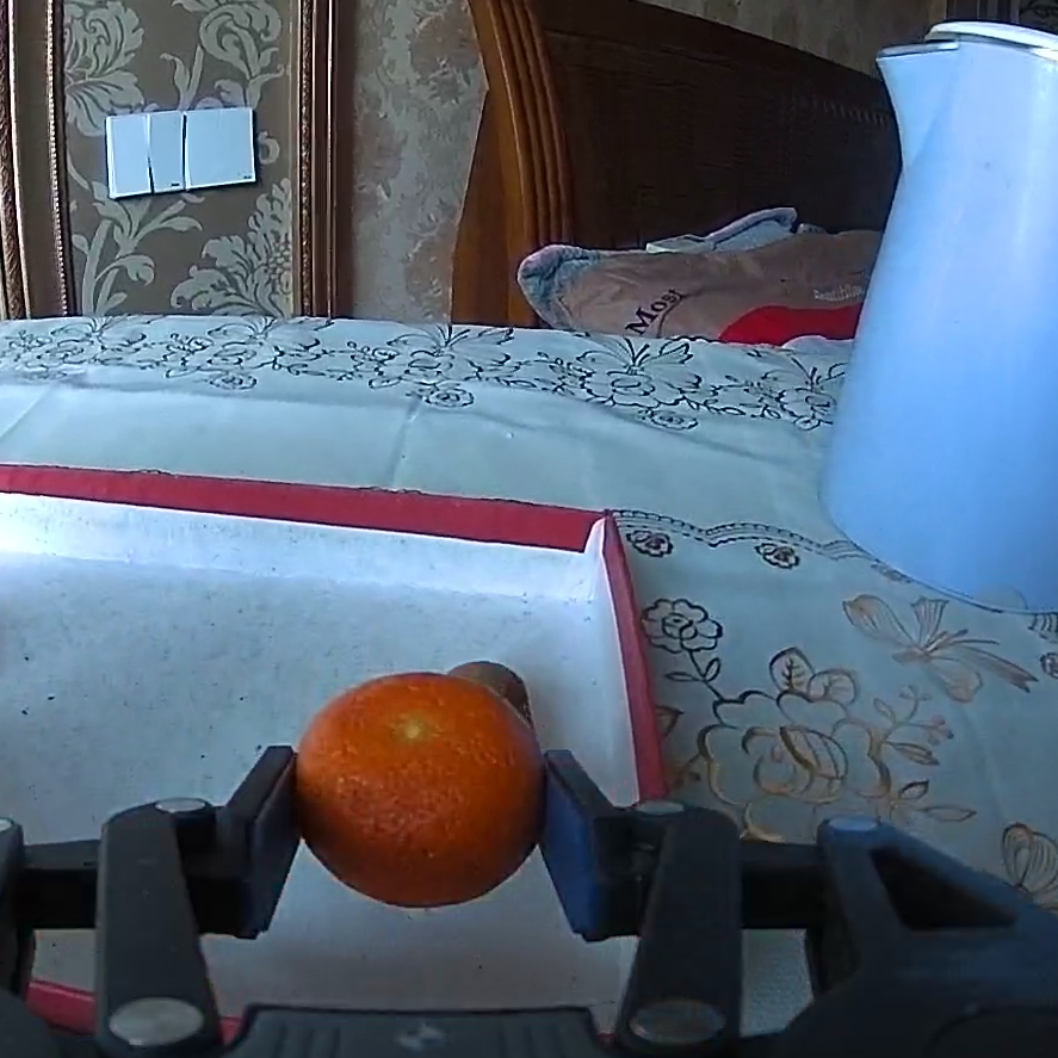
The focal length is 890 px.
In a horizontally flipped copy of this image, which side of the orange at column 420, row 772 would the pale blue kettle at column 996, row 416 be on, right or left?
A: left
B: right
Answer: A
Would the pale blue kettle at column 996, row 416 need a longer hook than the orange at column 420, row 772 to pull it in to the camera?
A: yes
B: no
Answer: A
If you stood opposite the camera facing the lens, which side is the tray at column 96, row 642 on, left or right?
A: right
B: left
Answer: A
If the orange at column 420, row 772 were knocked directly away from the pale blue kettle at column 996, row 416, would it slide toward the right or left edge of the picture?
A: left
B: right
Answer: A
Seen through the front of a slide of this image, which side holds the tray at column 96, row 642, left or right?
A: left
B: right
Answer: A
